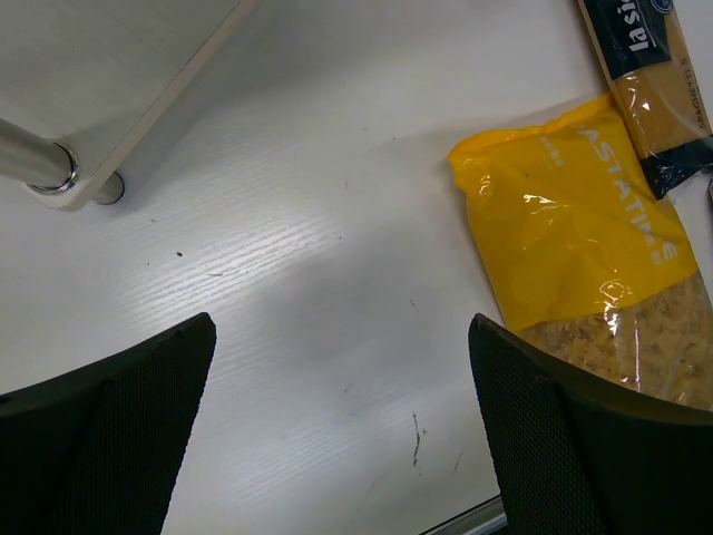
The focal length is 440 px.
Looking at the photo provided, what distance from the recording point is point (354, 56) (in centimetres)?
32.6

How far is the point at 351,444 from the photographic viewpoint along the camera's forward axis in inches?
12.99

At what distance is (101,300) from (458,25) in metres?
0.33

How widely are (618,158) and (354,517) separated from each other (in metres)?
0.33

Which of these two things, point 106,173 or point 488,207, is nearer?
point 106,173

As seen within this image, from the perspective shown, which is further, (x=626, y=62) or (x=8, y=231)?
(x=626, y=62)

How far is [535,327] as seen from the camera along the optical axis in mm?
315

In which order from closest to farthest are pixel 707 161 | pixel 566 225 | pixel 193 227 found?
pixel 566 225, pixel 193 227, pixel 707 161

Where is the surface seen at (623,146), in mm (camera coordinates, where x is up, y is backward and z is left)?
(94, -324, -200)

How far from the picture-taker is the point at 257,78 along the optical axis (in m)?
0.32

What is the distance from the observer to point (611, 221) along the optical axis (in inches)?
11.43

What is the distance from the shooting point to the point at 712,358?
0.32 meters

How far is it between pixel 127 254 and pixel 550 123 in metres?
0.32

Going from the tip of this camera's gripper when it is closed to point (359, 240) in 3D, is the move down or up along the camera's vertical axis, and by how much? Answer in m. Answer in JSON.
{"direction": "up", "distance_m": 0.040}

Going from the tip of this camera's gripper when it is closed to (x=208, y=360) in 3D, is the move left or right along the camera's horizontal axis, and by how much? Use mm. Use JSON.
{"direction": "left", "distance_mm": 41}

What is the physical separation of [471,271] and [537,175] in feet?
0.28

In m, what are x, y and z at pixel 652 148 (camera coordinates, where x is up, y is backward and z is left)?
(0.092, -0.325, -0.222)

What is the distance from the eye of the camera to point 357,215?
32.8cm

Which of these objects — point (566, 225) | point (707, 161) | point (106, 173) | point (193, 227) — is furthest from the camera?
point (707, 161)

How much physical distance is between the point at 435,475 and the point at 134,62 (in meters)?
0.34

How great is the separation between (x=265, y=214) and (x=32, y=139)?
145 mm

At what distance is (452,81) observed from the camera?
0.34 meters

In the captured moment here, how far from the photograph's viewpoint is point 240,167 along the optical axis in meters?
0.32

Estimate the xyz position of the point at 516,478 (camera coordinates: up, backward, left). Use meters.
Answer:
(-0.049, -0.102, -0.038)

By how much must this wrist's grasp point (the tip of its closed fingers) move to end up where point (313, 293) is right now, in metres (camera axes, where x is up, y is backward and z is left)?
(0.000, -0.175, 0.026)

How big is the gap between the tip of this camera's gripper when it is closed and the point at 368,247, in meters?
0.18
